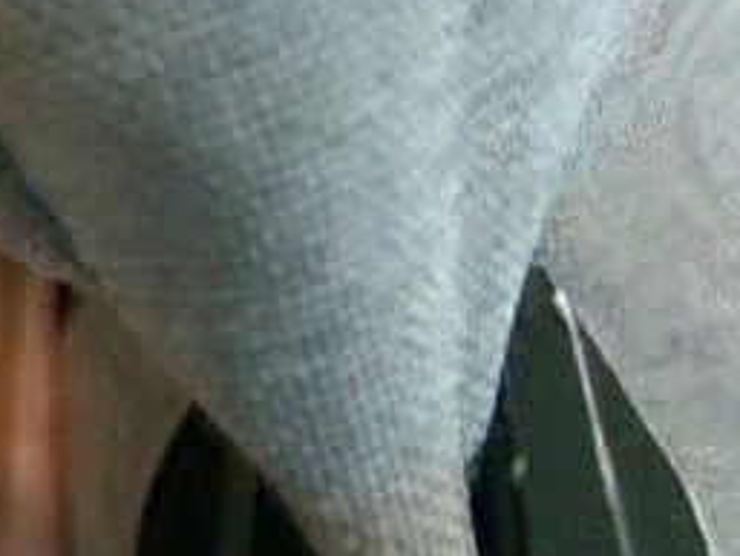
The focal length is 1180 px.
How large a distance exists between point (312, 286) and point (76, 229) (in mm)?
14

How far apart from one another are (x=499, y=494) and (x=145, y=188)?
2.8cm

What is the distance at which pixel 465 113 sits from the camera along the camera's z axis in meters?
0.065

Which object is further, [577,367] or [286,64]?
[577,367]

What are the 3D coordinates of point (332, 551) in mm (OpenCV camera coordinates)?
(-2, 15, 68)

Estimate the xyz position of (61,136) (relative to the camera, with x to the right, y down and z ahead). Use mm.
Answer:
(-16, -7, 60)

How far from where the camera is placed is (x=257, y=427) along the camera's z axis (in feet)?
0.215

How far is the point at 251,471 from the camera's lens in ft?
0.226

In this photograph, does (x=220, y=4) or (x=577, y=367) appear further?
(x=577, y=367)

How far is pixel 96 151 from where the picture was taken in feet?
0.194

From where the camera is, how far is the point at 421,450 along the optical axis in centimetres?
6.7

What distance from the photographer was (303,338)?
6.2 cm

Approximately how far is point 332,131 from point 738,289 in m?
0.076

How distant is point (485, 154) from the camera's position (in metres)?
0.067

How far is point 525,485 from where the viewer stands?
7.0cm

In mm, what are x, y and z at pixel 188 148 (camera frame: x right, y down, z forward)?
(-9, -7, 58)

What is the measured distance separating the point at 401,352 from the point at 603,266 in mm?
58

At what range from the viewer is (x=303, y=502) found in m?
0.067
